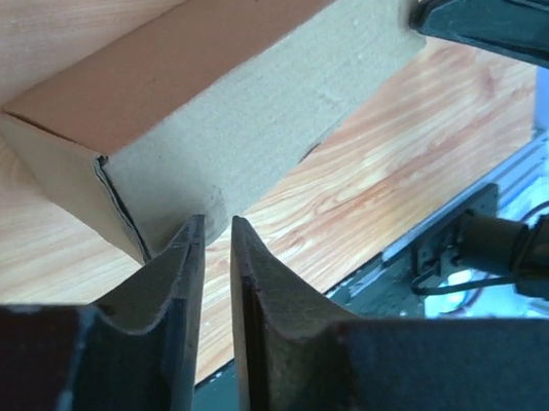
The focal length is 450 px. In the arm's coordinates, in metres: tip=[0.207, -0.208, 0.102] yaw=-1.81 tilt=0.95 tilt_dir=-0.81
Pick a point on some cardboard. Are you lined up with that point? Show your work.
Cardboard: pixel (165, 132)
Where the gripper would land if lowered vertically: (210, 223)
Gap right in the image ~ -0.019 m
Gap up in the image ~ 0.031 m
Image right, in the arm's axes = (cos(yaw), sin(yaw)) = (cos(-1.81), sin(-1.81)) = (-0.237, -0.972)
Image up, in the arm's axes = (-sin(yaw), cos(yaw)) = (0.972, -0.237)
Move = gap right * image right + gap up * image up = -0.019 * (-0.237, -0.972) + 0.031 * (0.972, -0.237) = (0.035, 0.011) m
New position = tip + move = (0.207, -0.208) + (0.035, 0.011) = (0.242, -0.197) m
Distance to move = sqrt(0.035**2 + 0.011**2) = 0.037 m
Lined up (within 0.02 m)? 0.037 >= 0.02, so no
